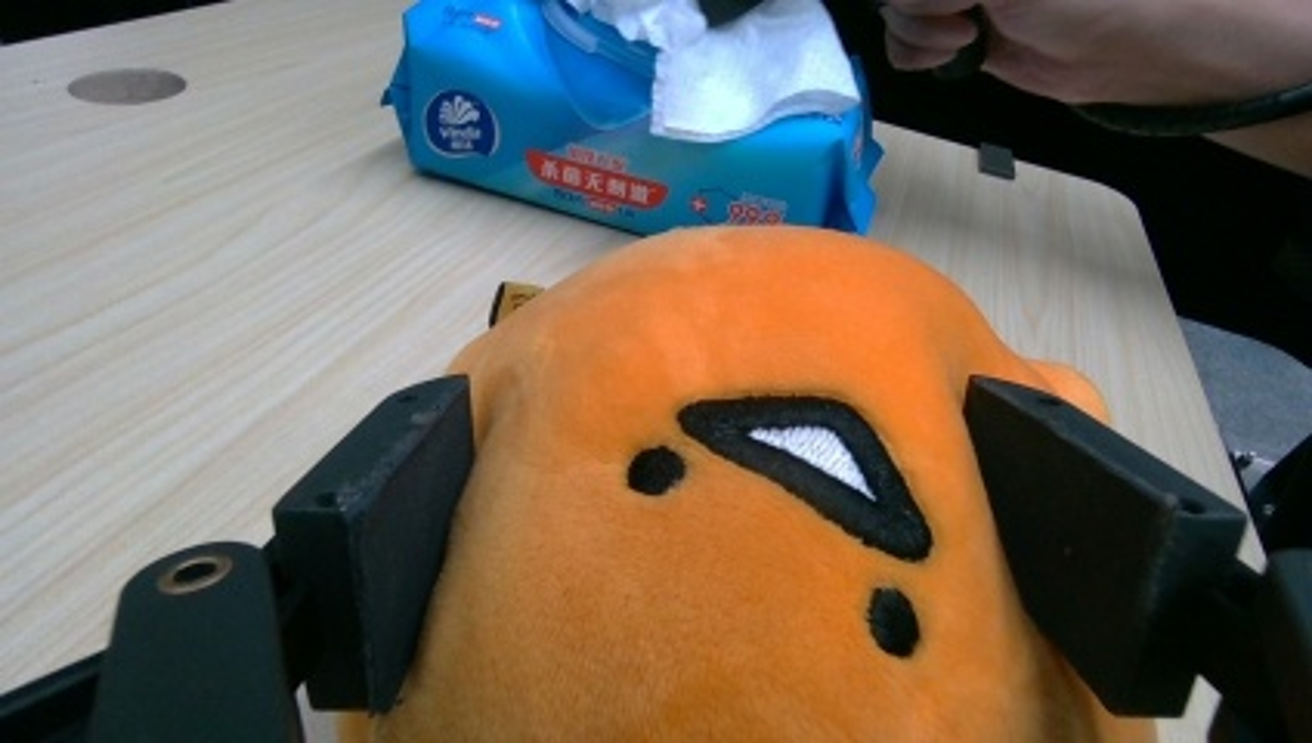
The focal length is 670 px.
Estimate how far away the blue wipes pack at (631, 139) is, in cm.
26.0
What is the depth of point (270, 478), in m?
0.179
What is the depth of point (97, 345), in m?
0.206
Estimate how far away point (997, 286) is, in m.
0.307
